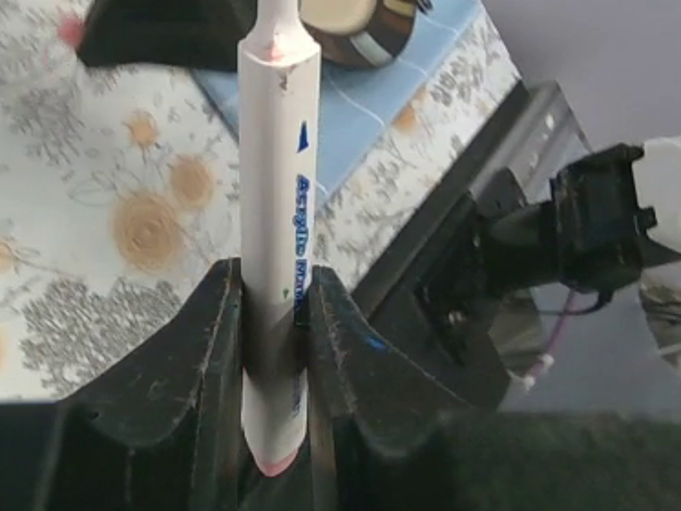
[INFO] further back: the surface at x=205, y=358 or the surface at x=86, y=53: The surface at x=86, y=53
[INFO] the surface at x=280, y=433 distance to camera: 14.1 cm
[INFO] the surface at x=316, y=219 range from camera: 44.7 cm
[INFO] the surface at x=212, y=314 camera distance: 11.0 cm
[INFO] camera-nearest of the surface at x=178, y=119 and the surface at x=444, y=139: The surface at x=178, y=119
